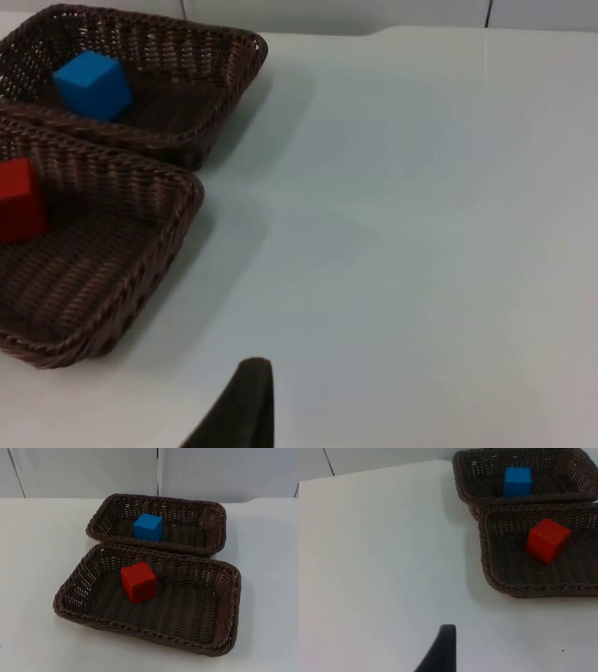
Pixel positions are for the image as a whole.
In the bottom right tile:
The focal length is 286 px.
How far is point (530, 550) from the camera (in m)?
0.50
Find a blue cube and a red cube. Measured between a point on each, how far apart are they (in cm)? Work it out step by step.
Blue cube: at (516, 481), depth ≈ 56.0 cm
Red cube: at (547, 540), depth ≈ 46.1 cm
Difference in the image plane ≈ 12.6 cm
Depth difference = 56.0 - 46.1 = 9.9 cm
Total distance = √(difference in the image plane² + depth difference²) = √(12.6² + 9.9²) = 16.0 cm
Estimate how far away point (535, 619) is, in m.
0.44
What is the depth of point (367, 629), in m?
0.44
